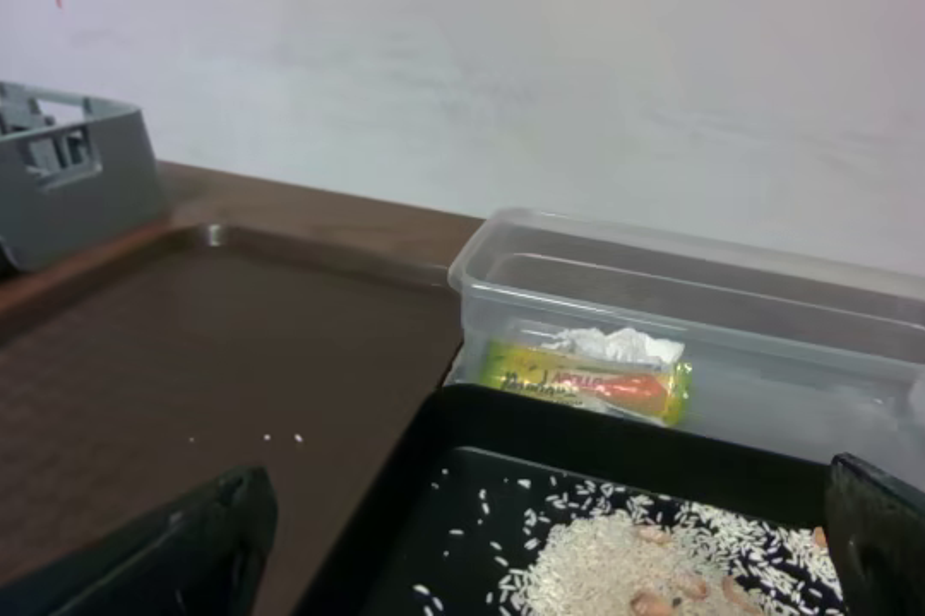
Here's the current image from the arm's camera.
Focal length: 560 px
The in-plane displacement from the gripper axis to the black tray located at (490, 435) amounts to 1.1 inches left and 5.1 inches down.
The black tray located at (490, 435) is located 9.1 inches from the end effector's fingertips.
